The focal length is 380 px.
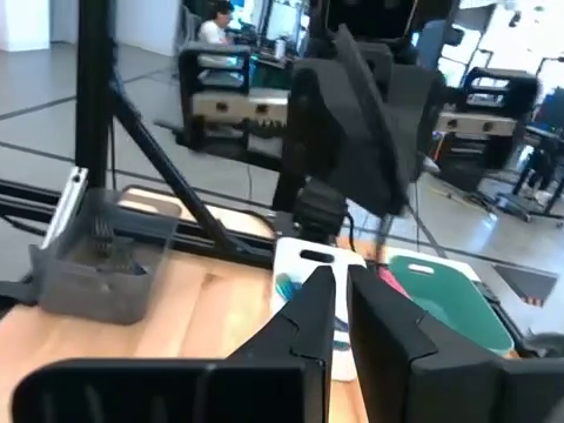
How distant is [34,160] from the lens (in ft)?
8.592

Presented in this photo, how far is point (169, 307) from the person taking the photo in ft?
1.705

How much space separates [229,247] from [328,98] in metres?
0.491

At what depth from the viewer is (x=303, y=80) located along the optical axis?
17.4cm

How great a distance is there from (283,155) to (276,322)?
0.132 m

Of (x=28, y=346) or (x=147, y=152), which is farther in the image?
(x=147, y=152)

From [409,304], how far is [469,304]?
0.606m

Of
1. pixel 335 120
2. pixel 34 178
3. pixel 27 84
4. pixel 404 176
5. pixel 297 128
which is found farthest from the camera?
pixel 27 84

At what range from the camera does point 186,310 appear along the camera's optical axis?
1.706ft

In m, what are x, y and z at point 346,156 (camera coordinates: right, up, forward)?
(0.027, 0.023, 0.159)

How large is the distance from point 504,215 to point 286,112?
4663mm

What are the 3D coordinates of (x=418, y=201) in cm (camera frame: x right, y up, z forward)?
(141.1, 10.2, 382.9)

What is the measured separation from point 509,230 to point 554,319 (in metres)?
1.506

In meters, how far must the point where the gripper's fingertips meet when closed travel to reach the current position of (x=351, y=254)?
0.509

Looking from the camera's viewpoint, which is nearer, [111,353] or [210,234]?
[111,353]

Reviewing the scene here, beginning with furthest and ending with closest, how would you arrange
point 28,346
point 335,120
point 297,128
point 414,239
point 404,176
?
point 414,239 → point 28,346 → point 297,128 → point 335,120 → point 404,176

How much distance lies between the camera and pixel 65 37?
5.349 m

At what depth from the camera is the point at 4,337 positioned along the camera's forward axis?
0.424 metres

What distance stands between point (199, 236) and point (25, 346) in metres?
0.284

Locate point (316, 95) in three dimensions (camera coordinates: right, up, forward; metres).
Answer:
(0.016, 0.053, 0.173)

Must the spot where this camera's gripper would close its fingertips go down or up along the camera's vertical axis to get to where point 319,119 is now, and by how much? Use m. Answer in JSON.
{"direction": "up", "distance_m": 0.062}

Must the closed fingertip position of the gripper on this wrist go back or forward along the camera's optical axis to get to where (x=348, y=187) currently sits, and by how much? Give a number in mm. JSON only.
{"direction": "forward", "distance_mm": 51}

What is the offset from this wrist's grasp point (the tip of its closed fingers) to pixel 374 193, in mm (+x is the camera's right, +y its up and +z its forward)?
(17, 26, 32)

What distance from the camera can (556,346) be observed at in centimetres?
59.4

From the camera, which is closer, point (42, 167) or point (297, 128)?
point (297, 128)

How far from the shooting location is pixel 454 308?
2.063ft

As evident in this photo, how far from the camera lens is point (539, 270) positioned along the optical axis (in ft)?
9.833
